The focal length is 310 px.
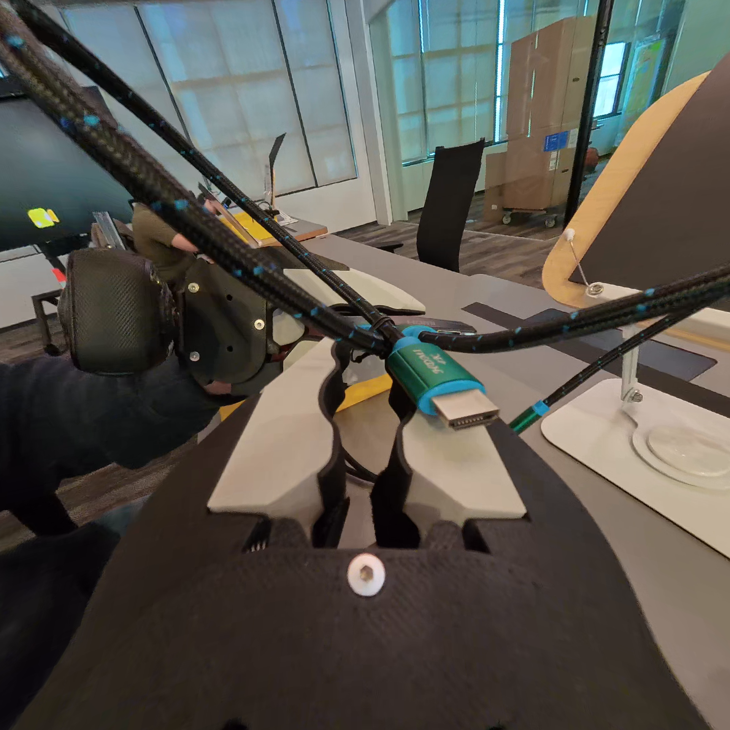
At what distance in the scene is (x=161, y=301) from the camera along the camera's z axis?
117mm

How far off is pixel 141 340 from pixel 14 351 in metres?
4.66

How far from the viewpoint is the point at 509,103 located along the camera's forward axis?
3216 millimetres

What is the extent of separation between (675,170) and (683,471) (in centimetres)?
28.0

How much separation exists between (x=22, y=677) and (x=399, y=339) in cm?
33.8

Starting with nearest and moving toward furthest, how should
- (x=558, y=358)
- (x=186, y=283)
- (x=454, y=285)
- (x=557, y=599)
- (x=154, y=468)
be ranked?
(x=557, y=599), (x=186, y=283), (x=558, y=358), (x=454, y=285), (x=154, y=468)

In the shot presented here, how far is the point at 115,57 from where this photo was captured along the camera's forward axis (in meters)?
3.39

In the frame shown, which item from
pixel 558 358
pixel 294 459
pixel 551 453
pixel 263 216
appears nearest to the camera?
pixel 294 459

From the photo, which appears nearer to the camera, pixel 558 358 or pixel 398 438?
pixel 398 438

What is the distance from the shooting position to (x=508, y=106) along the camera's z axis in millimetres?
3225

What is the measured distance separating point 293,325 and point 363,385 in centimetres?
26.8

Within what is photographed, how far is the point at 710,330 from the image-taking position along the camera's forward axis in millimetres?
220

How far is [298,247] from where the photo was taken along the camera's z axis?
14.2cm

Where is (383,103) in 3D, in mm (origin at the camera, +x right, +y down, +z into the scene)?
(272, -3772, 4426)

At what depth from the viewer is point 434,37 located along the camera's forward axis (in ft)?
14.21

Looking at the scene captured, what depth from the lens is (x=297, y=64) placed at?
408.6 cm

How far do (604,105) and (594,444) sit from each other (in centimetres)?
564.4

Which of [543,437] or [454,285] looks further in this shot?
[454,285]

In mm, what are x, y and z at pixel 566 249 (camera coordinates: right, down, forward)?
(218, -125, 330)

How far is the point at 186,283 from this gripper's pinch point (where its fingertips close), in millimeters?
114

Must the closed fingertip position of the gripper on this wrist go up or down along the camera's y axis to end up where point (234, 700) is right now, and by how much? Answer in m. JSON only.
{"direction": "down", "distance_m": 0.056}

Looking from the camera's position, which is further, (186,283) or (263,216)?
(186,283)

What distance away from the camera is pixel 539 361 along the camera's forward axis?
1.613ft

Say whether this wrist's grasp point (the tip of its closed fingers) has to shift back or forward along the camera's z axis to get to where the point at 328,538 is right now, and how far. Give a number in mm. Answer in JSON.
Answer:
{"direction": "forward", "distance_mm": 158}

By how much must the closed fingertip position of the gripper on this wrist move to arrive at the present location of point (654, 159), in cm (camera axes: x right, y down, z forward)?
(27.3, -17.8, 13.6)

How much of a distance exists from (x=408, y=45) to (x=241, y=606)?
6165 millimetres

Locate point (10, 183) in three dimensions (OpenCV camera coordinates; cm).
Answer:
(-288.3, -147.2, 248.8)
